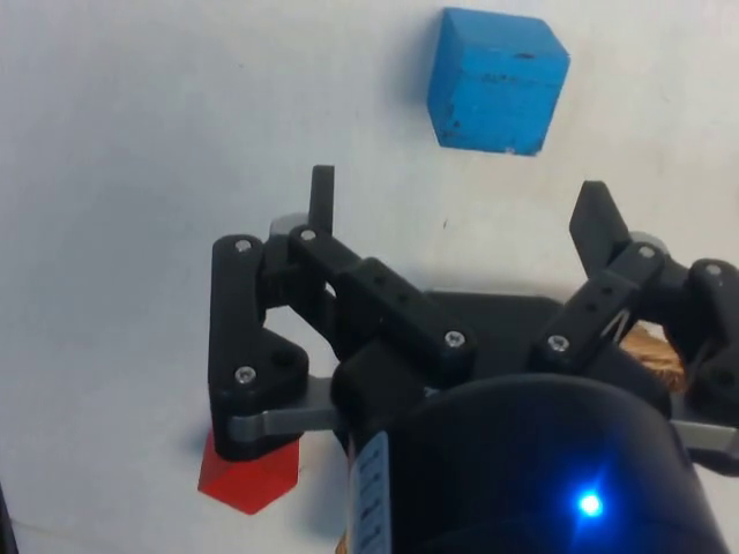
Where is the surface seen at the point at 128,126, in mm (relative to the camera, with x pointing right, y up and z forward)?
(-128, 86, 372)

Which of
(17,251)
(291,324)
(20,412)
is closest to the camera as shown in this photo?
(17,251)

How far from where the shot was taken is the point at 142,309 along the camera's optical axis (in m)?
0.45

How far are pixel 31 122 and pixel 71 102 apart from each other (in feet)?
0.08

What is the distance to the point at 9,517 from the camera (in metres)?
0.57

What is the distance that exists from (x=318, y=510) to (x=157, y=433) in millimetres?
155

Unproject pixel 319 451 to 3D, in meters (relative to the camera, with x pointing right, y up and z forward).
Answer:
(-0.041, -0.126, 0.544)

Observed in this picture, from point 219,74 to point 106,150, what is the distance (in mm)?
77

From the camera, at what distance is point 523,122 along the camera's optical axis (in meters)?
0.33

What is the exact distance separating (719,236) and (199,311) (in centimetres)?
33.0

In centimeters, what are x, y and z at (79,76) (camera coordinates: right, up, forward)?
(-14.7, 10.7, 35.5)

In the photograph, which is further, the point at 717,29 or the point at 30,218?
the point at 30,218

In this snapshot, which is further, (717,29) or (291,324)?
(291,324)

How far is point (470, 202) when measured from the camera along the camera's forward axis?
16.24 inches

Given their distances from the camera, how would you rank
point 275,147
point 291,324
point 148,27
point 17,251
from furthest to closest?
point 291,324 > point 17,251 > point 275,147 > point 148,27

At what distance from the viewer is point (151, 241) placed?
1.368ft

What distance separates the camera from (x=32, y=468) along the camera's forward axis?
21.03 inches

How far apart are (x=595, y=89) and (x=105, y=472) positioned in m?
0.44

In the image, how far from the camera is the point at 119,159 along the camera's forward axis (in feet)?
1.26

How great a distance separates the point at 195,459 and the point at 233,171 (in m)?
0.25

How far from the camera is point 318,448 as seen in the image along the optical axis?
0.54m

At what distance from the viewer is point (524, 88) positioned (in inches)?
12.57

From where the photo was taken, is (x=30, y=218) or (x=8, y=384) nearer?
(x=30, y=218)
